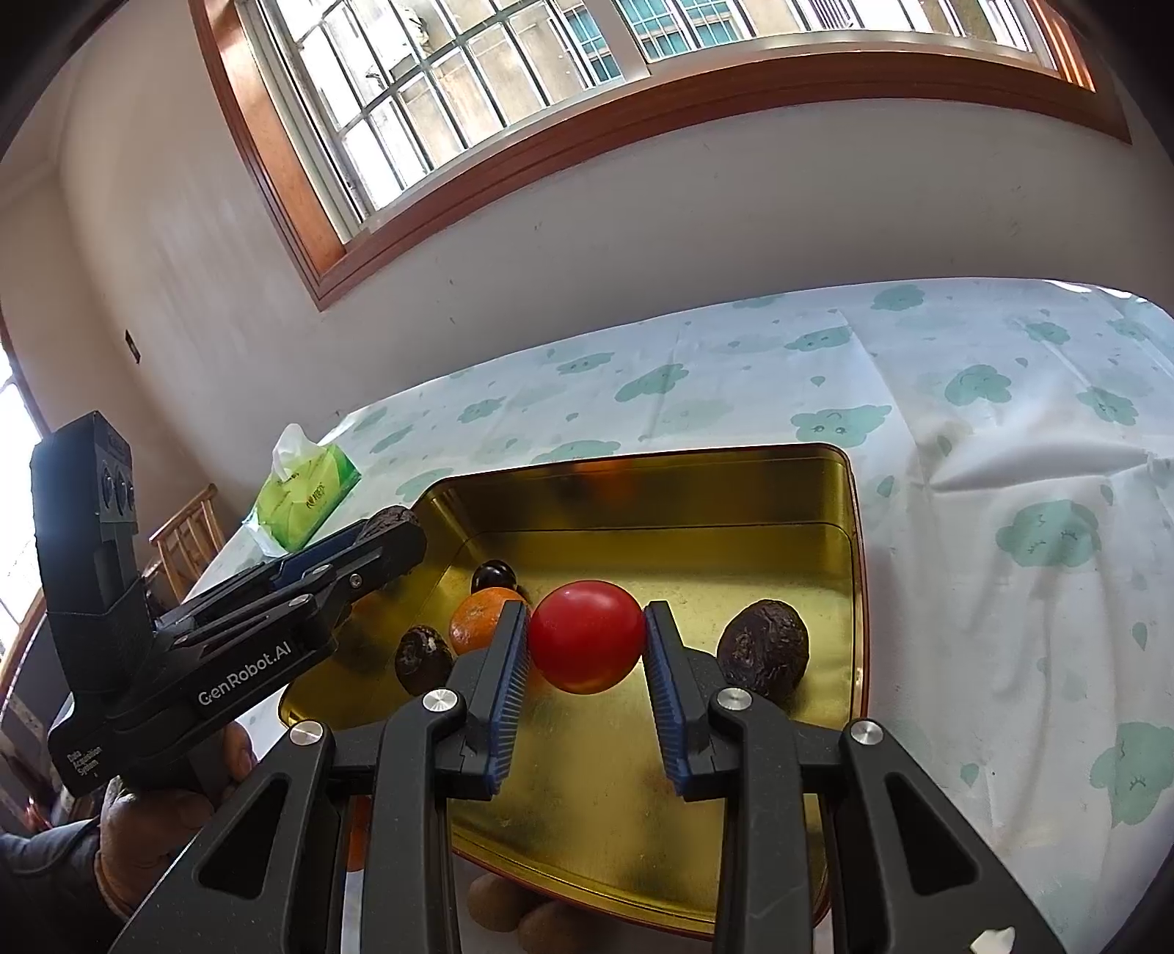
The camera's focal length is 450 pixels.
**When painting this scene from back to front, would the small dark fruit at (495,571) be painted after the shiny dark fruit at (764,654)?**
No

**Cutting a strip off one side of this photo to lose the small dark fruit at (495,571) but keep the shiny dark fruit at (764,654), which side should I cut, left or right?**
Left

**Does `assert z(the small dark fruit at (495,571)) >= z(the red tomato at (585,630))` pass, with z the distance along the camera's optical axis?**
Yes

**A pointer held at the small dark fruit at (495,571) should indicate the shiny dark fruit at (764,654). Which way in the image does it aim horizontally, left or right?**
Right

